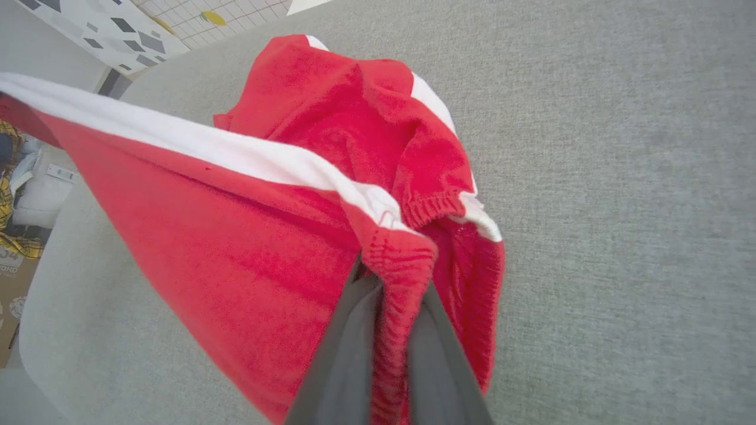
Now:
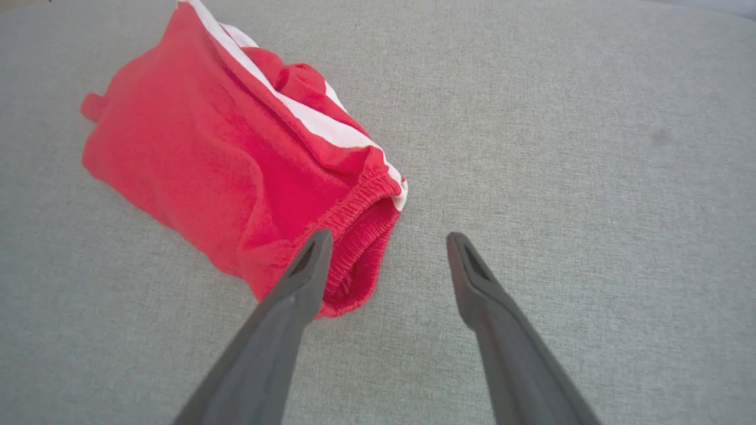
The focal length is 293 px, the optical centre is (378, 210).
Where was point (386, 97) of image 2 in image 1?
[502, 83]
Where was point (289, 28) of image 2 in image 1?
[375, 27]
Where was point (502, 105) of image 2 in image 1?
[692, 66]
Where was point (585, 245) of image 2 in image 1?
out of view
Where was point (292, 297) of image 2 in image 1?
on the gripper
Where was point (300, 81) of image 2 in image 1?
[391, 81]
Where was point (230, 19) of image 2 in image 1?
[315, 34]
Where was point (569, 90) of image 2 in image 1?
out of view
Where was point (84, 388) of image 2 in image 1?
out of view
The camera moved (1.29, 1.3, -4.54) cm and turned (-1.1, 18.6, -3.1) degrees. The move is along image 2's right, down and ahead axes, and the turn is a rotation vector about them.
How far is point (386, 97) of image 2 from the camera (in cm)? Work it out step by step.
In image 1: (502, 83)
Lens distortion: small
With the camera's turn undone = (502, 83) rotated by (1.1, -18.6, 3.1) degrees = (407, 91)
Shift in x = 407 - 386 = 21 px
Pixels from centre = 407 - 378 = 29 px
Depth = (focal length * move right - pixels from centre * move ahead) / shift = (293 * 1.29 - 29 * (-4.54)) / 21 = (377.97 - (-131.66)) / 21 = 509.63 / 21 = 24.3 cm
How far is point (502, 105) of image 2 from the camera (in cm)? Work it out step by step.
In image 1: (692, 66)
Lens distortion: too large to triangulate
Estimated depth: about 22.6 cm
